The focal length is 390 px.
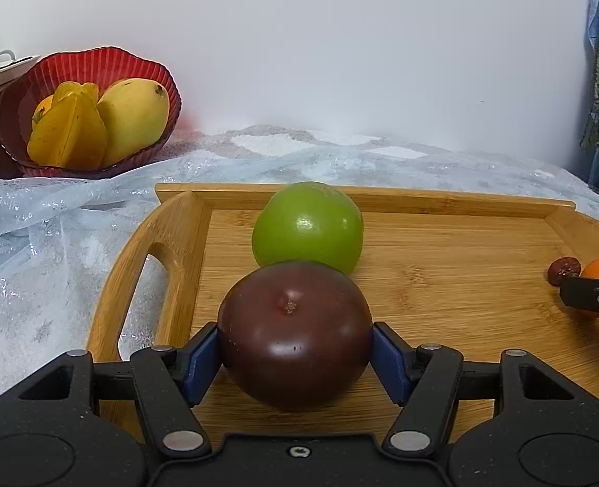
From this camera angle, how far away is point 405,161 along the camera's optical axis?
444 millimetres

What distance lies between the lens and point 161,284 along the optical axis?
0.212 meters

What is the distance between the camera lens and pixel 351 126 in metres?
0.570

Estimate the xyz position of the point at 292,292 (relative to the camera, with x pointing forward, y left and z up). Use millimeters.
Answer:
(133, 3, -17)

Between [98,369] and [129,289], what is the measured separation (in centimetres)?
7.6

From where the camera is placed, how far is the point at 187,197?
0.845ft

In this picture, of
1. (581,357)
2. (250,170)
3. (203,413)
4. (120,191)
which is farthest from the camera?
(250,170)

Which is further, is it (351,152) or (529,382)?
(351,152)

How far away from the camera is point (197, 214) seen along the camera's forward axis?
25.8cm

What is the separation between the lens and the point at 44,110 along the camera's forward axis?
0.330 meters

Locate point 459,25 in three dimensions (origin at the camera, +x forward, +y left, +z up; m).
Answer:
(0.486, -0.244, 0.331)

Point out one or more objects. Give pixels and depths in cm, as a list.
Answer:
- dark plum (293, 333): 12.4 cm
- green apple (307, 226): 18.4 cm

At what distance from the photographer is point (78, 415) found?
0.061 metres

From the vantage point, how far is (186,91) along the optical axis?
513mm

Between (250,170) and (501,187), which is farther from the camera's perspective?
(501,187)

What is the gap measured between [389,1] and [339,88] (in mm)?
153

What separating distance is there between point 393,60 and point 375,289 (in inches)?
16.84

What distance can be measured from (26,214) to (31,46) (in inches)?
14.88
